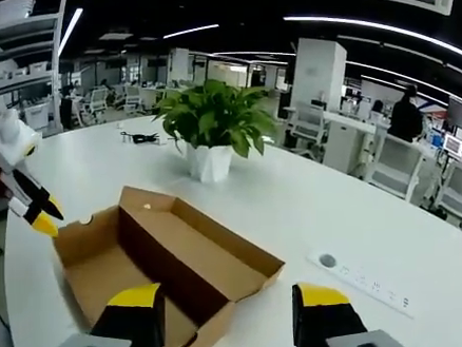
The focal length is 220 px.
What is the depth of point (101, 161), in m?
0.810
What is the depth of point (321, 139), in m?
2.967
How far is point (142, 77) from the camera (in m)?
5.883
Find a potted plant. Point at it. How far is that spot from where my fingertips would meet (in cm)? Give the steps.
Where the fingertips would meet: at (246, 280), depth ≈ 12.8 cm
Potted plant: at (213, 116), depth ≈ 55.0 cm
Forward = object depth - fingertip depth = 55.0 - 12.8 = 42.2 cm
Right of the fingertips ≈ -4.9 cm
Down from the fingertips ≈ -24.3 cm
Total distance = sqrt(forward^2 + right^2 + down^2) = sqrt(42.2^2 + (-4.9)^2 + (-24.3)^2) = 48.9 cm
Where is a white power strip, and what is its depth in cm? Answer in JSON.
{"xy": [349, 274], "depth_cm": 39.4}
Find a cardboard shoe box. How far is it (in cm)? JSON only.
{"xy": [153, 237], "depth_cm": 33.8}
